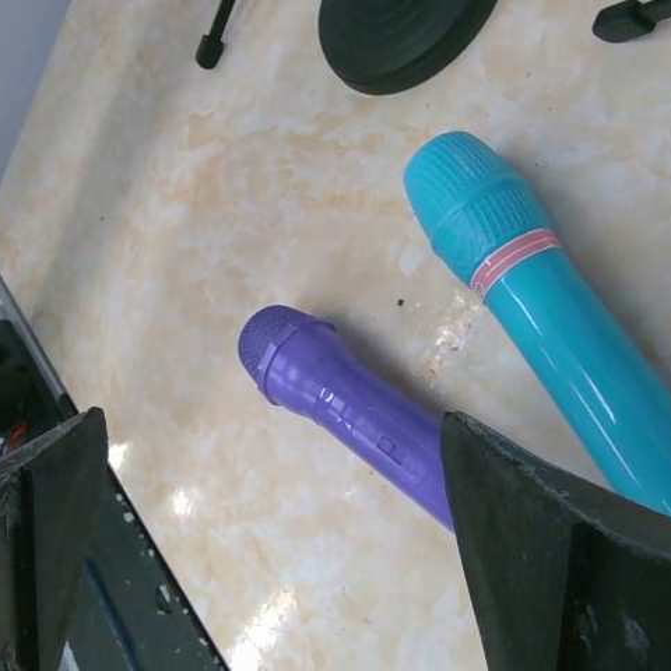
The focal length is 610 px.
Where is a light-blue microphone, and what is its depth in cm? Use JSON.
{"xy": [475, 206], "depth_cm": 23.2}
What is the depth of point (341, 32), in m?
0.33
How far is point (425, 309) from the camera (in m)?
0.29
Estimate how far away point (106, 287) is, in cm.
49.5
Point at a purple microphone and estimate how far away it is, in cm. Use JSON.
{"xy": [304, 366], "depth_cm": 28.1}
